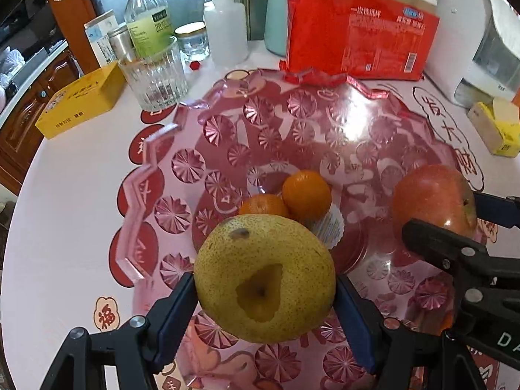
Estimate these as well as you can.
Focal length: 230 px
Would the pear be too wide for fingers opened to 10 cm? Nope.
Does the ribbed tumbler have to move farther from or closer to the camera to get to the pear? Closer.
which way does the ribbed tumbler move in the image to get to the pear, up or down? Down.
